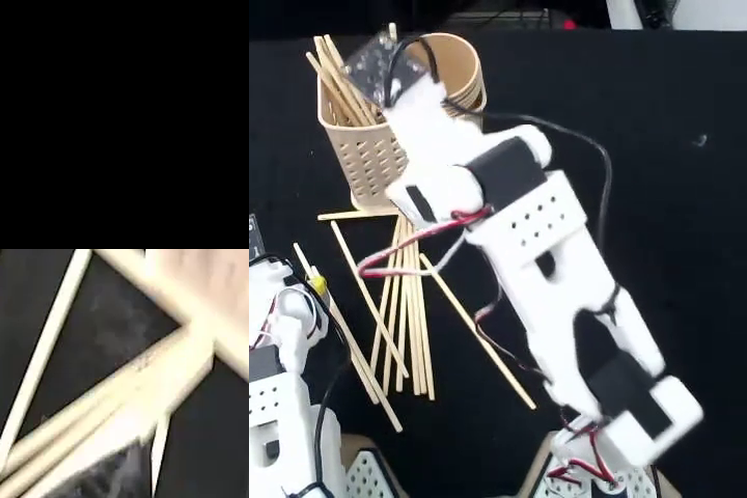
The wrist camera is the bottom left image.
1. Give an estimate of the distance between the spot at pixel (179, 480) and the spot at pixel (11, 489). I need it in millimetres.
82 millimetres.
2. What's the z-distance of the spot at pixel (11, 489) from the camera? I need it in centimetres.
29.2 centimetres.
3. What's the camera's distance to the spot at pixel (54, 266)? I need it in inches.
11.8 inches.
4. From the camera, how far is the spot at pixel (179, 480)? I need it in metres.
0.290 metres.
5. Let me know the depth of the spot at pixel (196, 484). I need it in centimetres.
29.0 centimetres.
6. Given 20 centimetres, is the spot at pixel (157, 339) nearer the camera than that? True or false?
False.
